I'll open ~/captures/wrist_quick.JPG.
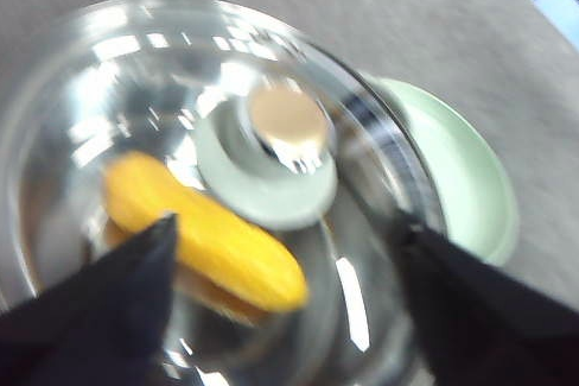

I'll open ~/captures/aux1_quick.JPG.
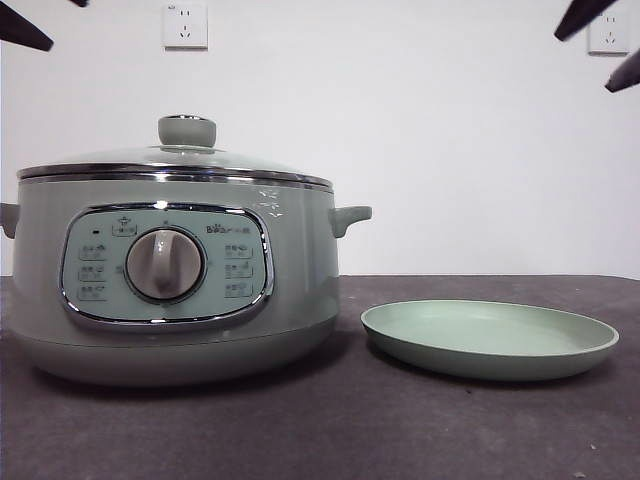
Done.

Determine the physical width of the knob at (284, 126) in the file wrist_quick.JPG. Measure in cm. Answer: 4.1cm.
